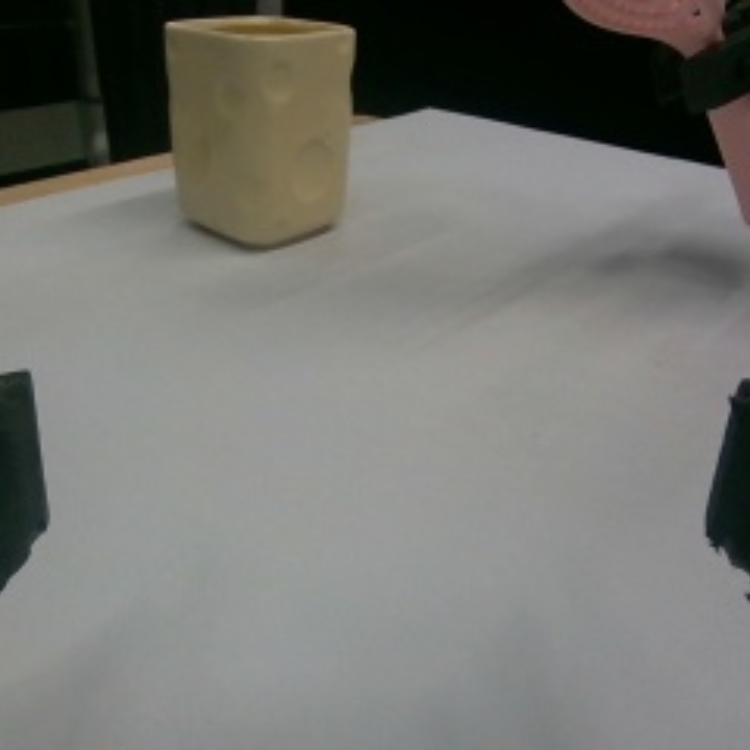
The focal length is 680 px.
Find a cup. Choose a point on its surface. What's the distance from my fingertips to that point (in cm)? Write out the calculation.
Where the fingertips would meet: pixel (369, 420), depth ~ 11.4 cm
Cup: pixel (260, 70), depth ~ 32.7 cm
Ahead = object depth - fingertip depth = 32.7 - 11.4 = 21.3 cm
Right of the fingertips ~ -3.4 cm
Down from the fingertips ~ -15.5 cm
Distance = sqrt(ahead**2 + right**2 + down**2) = sqrt(21.3**2 + (-3.4)**2 + (-15.5)**2) = 26.6 cm
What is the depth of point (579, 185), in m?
0.51
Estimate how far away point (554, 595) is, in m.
0.19
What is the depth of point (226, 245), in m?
0.39
